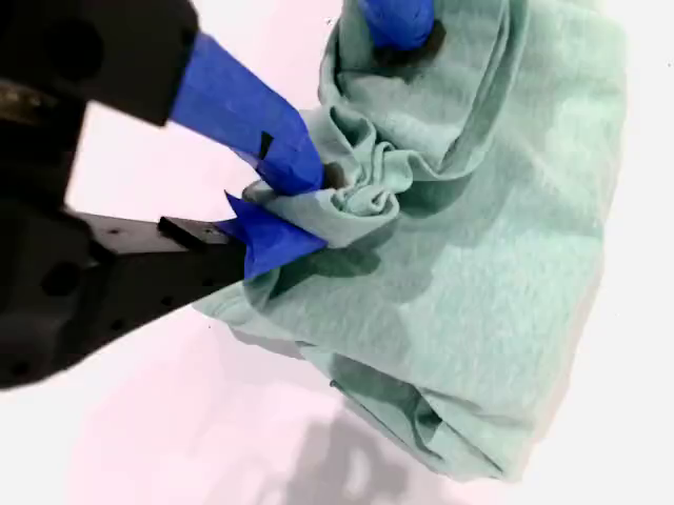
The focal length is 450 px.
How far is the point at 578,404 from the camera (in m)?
0.136

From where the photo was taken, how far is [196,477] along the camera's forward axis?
0.691 ft

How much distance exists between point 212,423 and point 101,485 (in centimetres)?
9.3

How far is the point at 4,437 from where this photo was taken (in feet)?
0.996

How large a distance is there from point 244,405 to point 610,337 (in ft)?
0.487

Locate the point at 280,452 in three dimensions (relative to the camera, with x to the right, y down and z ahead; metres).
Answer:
(-0.032, 0.094, 0.187)

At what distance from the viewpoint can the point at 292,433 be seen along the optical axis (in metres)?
0.185

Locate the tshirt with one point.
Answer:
(506, 242)

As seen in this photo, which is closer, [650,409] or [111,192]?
[650,409]

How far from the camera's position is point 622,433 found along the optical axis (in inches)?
5.08

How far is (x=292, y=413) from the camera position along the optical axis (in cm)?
18.7

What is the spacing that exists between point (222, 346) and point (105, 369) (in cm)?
9.4

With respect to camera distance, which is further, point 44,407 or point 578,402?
point 44,407

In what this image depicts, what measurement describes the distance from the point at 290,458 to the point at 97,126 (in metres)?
0.266

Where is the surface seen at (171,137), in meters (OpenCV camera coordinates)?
(-0.109, -0.067, 0.263)

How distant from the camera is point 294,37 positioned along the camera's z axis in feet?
0.724

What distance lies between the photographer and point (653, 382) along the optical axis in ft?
0.423

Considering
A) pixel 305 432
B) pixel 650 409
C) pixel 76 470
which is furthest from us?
pixel 76 470
